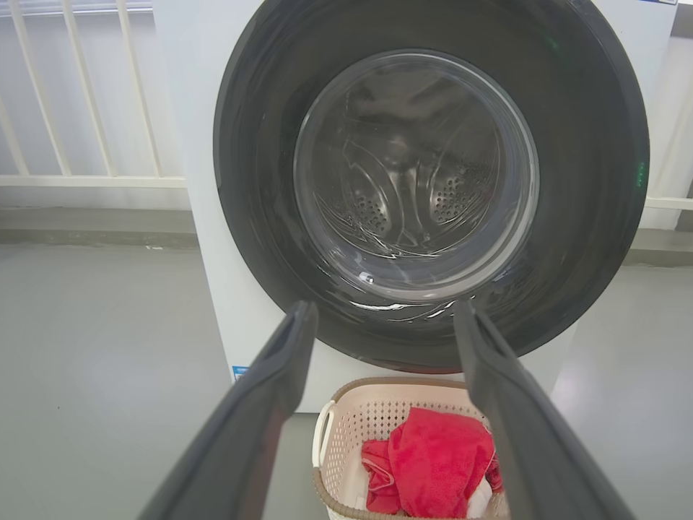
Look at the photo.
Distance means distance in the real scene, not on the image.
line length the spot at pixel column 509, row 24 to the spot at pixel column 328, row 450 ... 57 cm
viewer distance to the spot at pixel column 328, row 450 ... 50 cm
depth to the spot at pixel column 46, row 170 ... 141 cm
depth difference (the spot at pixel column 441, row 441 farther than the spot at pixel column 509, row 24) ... 14 cm
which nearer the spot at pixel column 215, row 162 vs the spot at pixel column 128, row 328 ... the spot at pixel column 215, row 162
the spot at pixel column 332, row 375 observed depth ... 61 cm
